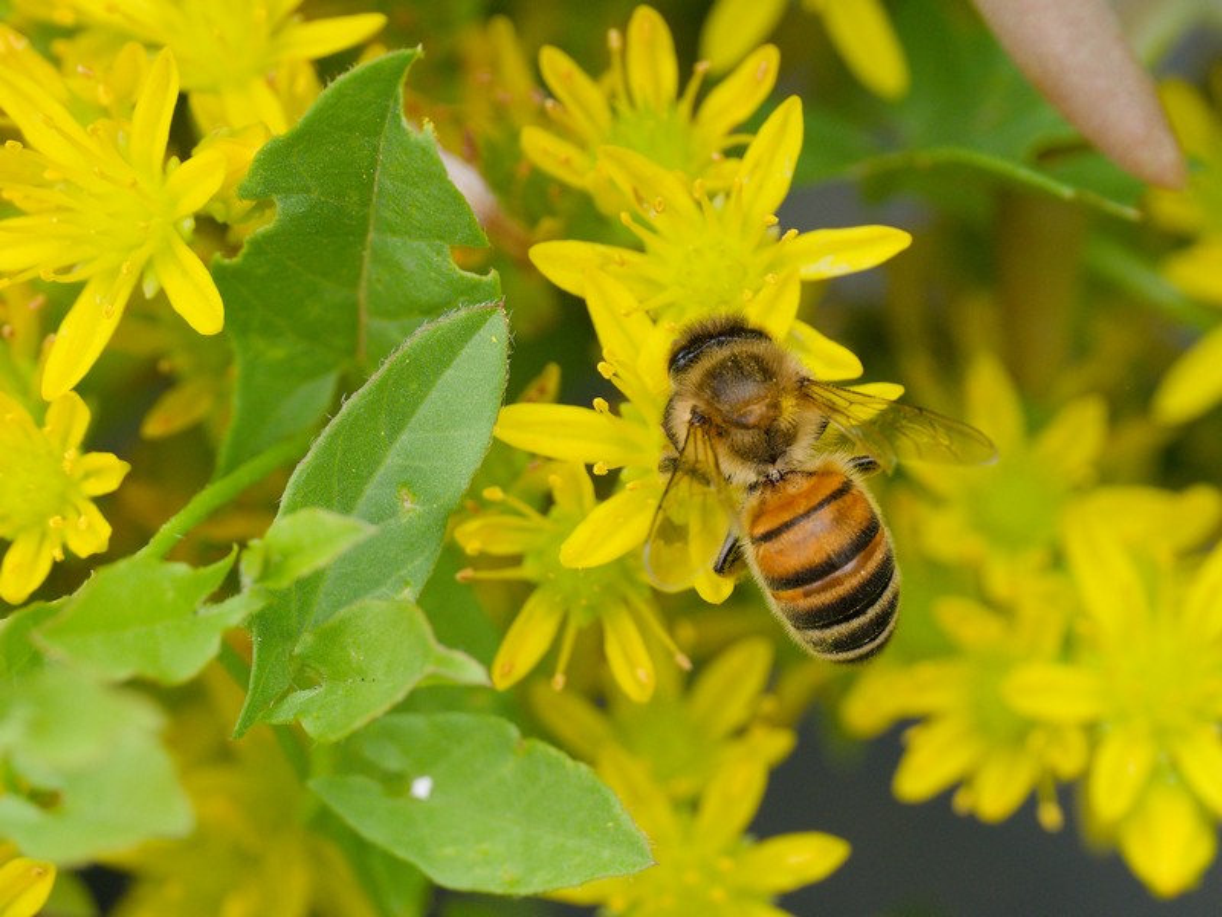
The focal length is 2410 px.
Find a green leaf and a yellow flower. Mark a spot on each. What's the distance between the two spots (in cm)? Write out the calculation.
Green leaf: at (387, 482), depth ≈ 7.8 cm
Yellow flower: at (639, 422), depth ≈ 8.6 cm
Offset across the image ≈ 0.9 cm
Depth offset = 8.6 - 7.8 = 0.8 cm
Straight-line distance = √(offset across the image² + depth offset²) = √(0.9² + 0.8²) = 1.2 cm
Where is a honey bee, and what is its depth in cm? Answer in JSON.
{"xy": [788, 485], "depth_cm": 8.6}
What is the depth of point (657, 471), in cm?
8.6
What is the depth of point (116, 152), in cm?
8.3
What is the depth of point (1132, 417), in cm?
11.6
